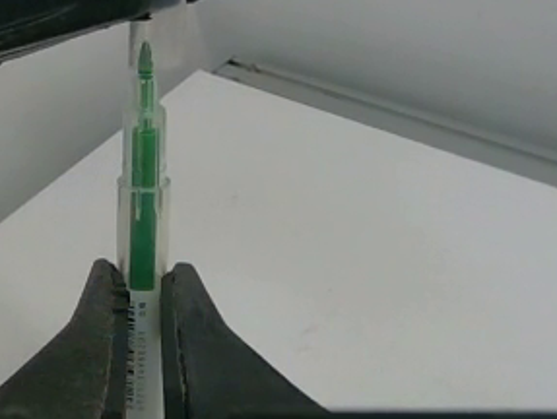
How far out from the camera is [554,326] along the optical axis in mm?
540

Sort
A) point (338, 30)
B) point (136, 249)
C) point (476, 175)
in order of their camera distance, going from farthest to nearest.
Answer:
point (338, 30), point (476, 175), point (136, 249)

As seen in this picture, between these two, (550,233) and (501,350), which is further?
(550,233)

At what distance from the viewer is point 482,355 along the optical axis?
0.534 m

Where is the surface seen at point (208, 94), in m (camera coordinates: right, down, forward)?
(-0.077, -0.126, 0.827)

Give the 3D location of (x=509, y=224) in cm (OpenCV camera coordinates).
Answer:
(17.2, 1.0, 61.3)

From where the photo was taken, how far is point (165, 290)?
0.411 ft

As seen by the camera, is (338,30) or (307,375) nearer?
(307,375)

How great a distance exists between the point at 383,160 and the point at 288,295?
0.166 metres

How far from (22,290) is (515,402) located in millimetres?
405

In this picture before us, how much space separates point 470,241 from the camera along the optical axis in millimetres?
606

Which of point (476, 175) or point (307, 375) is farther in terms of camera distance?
point (476, 175)

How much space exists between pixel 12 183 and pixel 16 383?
809mm

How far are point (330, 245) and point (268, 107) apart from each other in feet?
0.687

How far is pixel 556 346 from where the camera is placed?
530mm

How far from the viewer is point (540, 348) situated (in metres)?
0.531

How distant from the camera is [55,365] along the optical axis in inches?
3.59

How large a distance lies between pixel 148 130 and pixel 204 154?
0.628 m

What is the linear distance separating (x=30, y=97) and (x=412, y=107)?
0.411 meters

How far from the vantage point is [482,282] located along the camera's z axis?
1.893 ft

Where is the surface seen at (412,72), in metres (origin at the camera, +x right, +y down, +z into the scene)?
(0.128, -0.134, 0.767)

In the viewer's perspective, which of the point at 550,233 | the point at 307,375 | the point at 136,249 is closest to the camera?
the point at 136,249

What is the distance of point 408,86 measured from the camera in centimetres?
78.2
